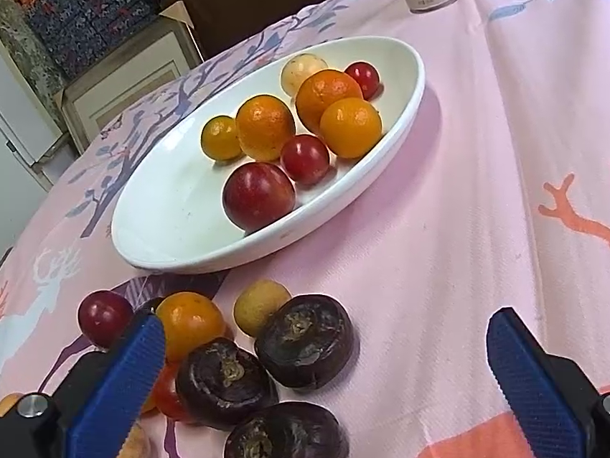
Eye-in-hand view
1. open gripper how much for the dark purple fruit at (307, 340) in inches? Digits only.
1.6
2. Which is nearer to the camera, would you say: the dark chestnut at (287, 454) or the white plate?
dark chestnut
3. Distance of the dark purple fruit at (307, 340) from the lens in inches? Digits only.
6.7
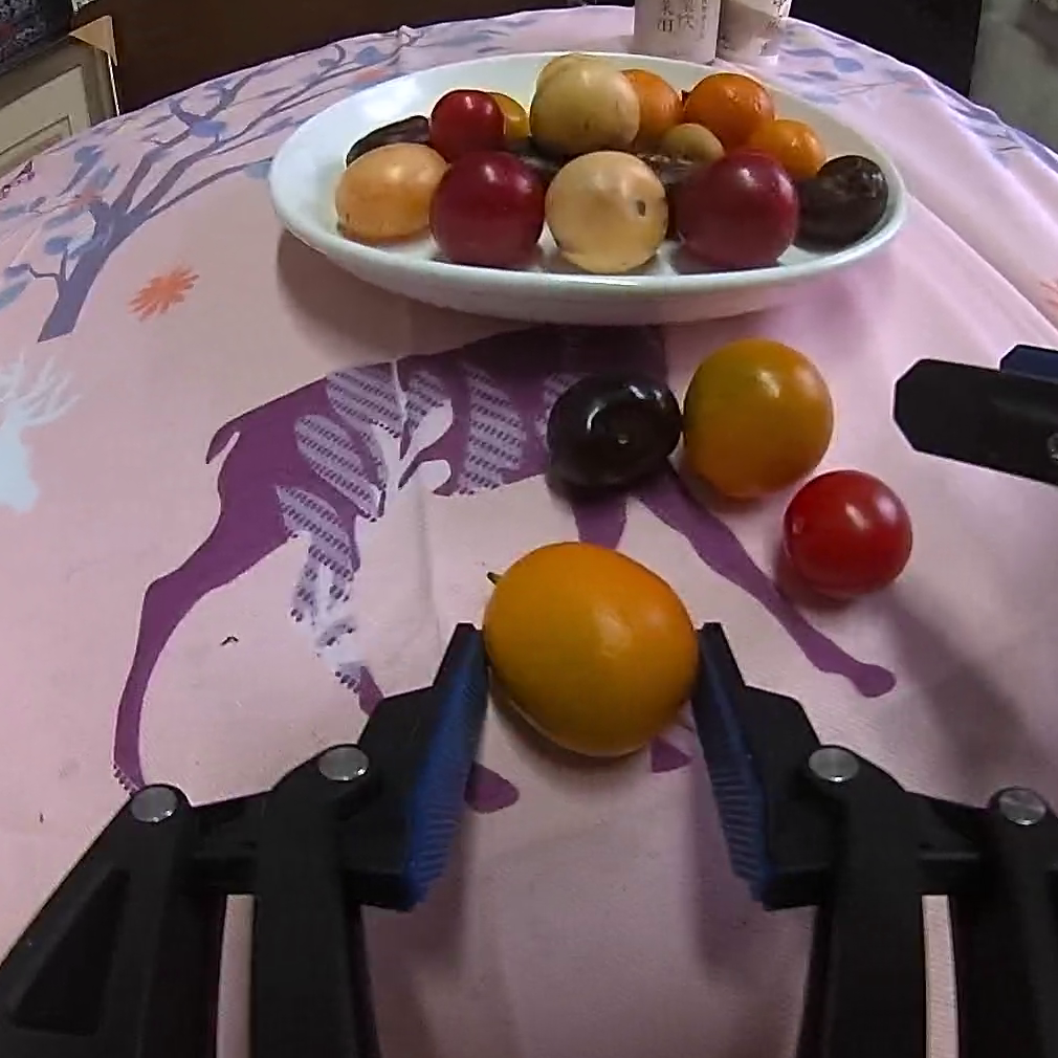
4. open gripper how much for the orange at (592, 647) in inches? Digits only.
1.6
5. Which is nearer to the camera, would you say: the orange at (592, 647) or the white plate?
orange
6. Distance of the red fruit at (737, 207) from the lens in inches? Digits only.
7.1
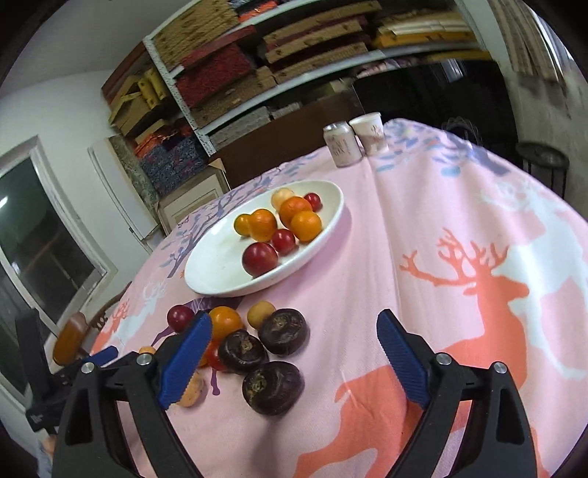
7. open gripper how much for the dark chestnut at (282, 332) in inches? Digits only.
1.6
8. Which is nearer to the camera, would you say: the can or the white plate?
white plate
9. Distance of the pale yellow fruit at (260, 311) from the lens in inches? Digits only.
8.0
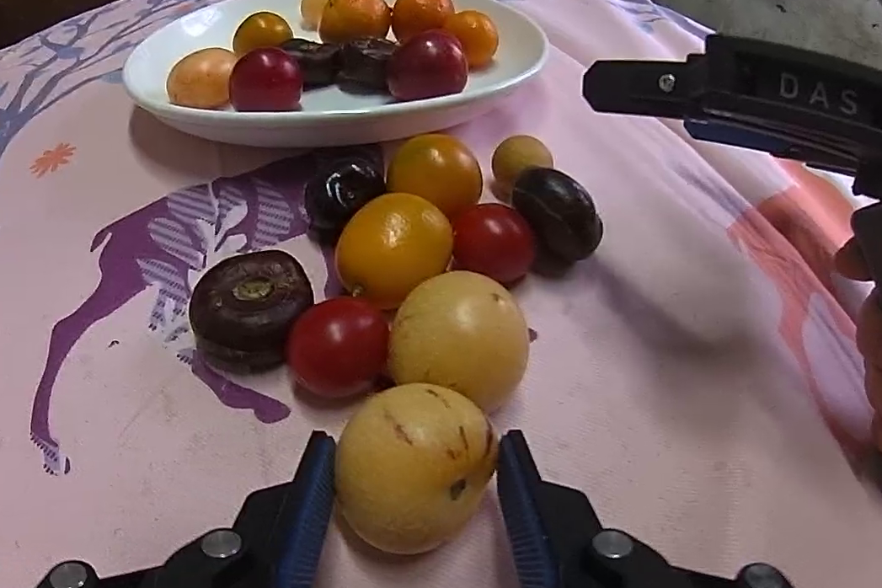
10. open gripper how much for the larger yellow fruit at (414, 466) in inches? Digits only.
1.3
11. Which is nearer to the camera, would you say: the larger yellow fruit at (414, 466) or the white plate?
larger yellow fruit
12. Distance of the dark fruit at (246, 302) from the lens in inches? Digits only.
6.1
